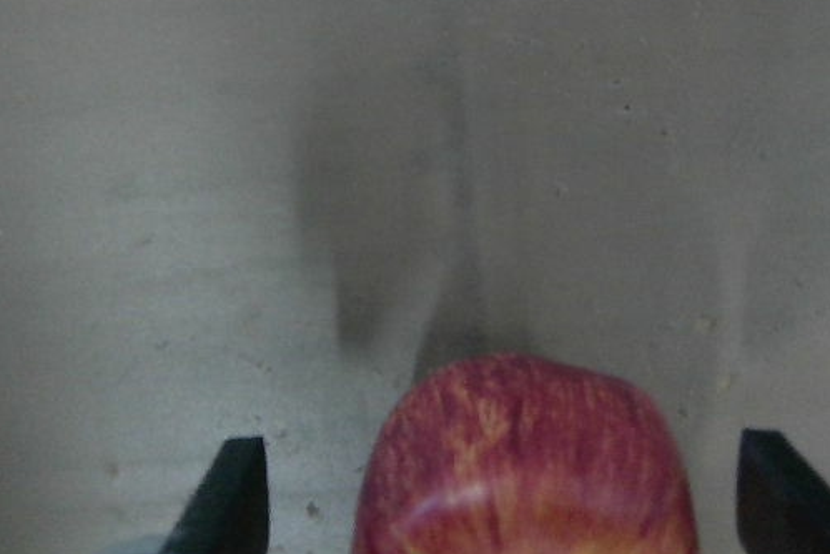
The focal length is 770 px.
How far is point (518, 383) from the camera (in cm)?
12.7
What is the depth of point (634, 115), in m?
0.17
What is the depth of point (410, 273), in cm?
17.2
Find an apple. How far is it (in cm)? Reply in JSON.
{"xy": [516, 464], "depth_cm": 11.6}
